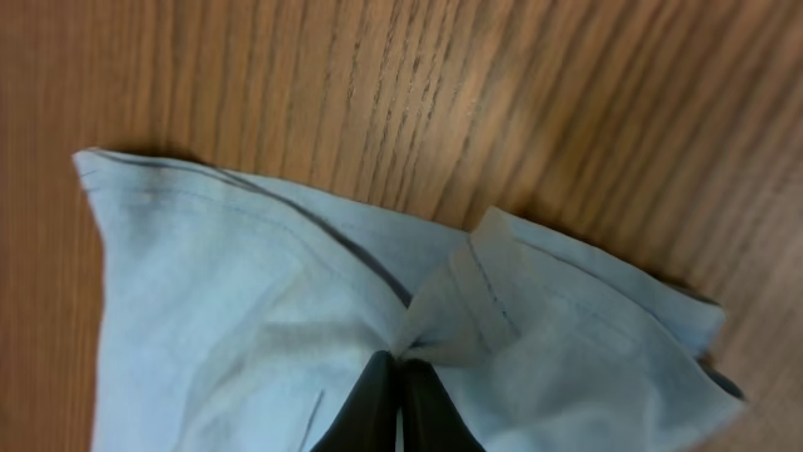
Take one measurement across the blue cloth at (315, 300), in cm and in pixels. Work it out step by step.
Real size ≈ 22.7 cm
Endpoints: (106, 300), (695, 300)
Apparent size = 695 - 106 = 589 px
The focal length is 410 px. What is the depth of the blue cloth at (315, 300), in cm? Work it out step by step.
Depth = focal length * real size / apparent size = 410 * 22.7 / 589 = 15.8 cm
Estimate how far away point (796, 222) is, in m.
0.110
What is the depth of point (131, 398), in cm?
19.2
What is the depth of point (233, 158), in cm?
15.6
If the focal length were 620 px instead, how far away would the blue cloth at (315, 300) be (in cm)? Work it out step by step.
Depth = focal length * real size / apparent size = 620 * 22.7 / 589 = 23.9 cm
